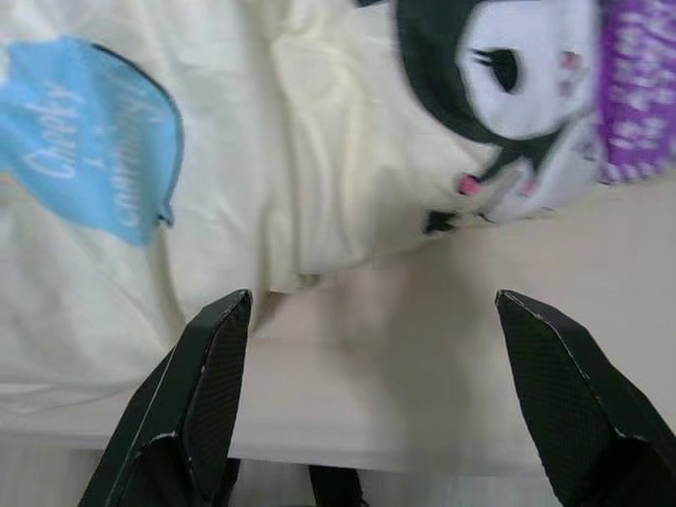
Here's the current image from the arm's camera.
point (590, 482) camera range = 7 centimeters
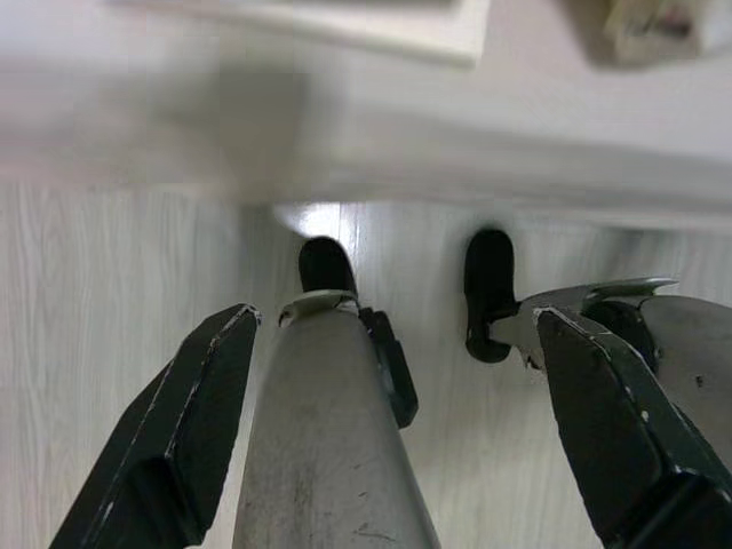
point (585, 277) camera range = 67 centimeters
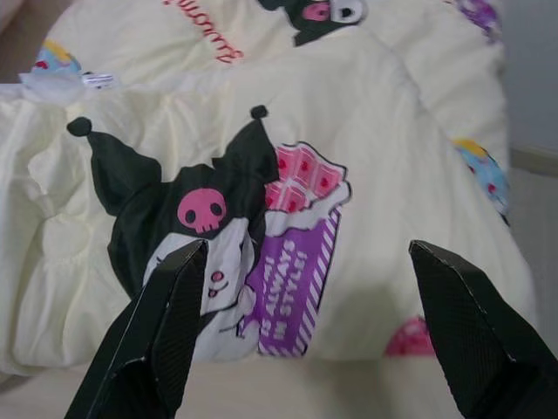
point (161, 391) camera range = 7 centimeters
